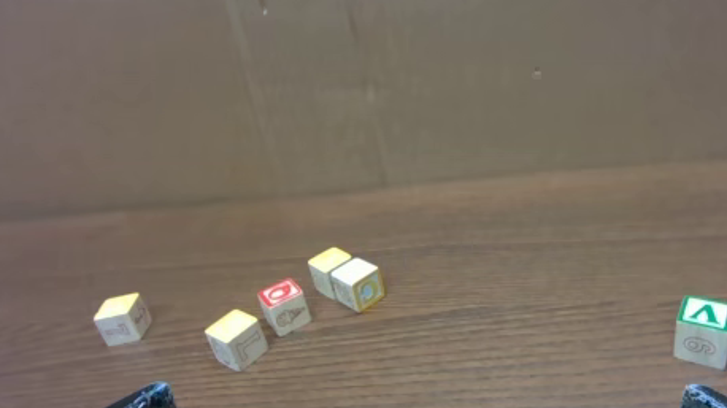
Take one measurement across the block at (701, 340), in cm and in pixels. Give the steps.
Real span: about 3.9 cm
Edge pixels: (697, 363), (709, 301)
Span in pixels = sqrt((709 - 697)^2 + (363 - 301)^2) = 63 px
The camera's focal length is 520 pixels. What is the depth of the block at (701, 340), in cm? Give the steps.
Depth = focal length * real span / span in pixels = 520 * 3.9 / 63 = 32.2 cm
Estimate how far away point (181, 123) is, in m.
0.662
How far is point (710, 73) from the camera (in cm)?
53.2
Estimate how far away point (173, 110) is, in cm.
65.6
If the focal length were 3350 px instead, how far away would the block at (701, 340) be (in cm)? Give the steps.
Depth = focal length * real span / span in pixels = 3350 * 3.9 / 63 = 207.4 cm
